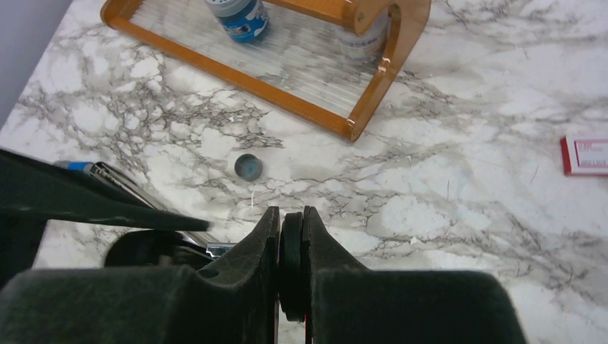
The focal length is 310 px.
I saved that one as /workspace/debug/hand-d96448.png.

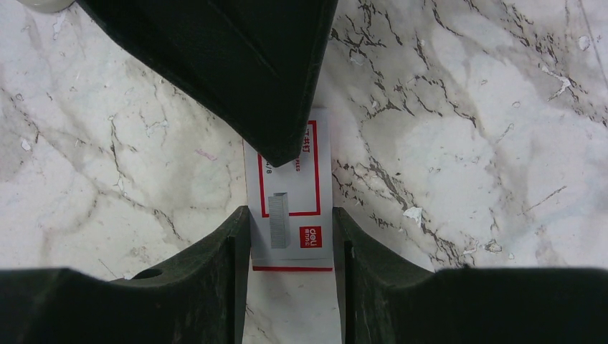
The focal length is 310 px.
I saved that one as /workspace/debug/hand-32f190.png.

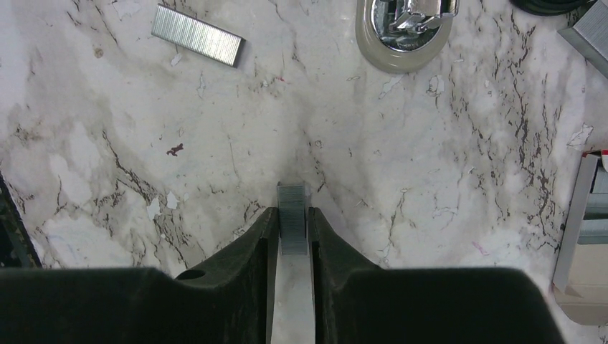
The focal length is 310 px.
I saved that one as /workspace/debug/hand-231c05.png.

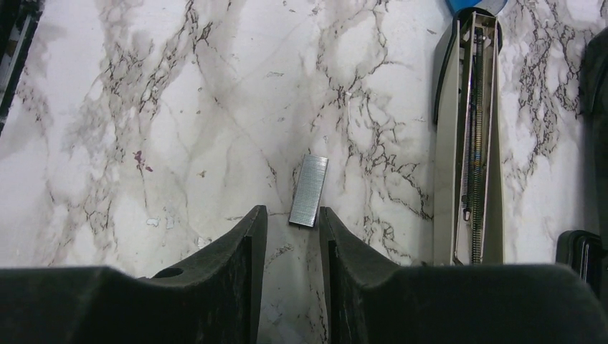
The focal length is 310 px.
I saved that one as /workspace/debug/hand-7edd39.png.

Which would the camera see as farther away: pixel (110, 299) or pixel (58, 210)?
pixel (58, 210)
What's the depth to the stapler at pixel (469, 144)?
14.6 cm
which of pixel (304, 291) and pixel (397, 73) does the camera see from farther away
pixel (397, 73)
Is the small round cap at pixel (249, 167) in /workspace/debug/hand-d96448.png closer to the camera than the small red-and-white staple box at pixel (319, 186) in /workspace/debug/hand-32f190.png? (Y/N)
N
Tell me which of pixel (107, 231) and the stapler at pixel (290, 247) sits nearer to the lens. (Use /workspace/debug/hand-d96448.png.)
the stapler at pixel (290, 247)
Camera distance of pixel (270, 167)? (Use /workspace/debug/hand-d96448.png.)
39.3 cm
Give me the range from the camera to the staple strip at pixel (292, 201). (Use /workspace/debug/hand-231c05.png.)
14.8 cm
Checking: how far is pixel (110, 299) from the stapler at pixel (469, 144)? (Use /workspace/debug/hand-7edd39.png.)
15.2 cm
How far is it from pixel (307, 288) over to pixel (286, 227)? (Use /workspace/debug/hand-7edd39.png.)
3.0 cm
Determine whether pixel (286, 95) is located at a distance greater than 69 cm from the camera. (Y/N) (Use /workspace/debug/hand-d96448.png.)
N
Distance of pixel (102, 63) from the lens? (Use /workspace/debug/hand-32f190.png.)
14.7 cm
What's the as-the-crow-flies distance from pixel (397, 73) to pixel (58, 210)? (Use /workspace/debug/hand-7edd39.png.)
19.5 cm
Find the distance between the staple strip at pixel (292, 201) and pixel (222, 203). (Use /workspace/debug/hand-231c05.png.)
3.5 cm
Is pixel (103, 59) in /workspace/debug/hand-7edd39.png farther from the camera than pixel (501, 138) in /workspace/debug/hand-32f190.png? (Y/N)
Y
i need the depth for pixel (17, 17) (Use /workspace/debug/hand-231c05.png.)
13.5 cm
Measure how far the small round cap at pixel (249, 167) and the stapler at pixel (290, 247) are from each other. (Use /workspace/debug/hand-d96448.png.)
28.9 cm
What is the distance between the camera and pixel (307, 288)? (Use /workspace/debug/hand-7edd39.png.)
14.4 cm
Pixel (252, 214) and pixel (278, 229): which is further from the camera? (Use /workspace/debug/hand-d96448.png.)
pixel (252, 214)
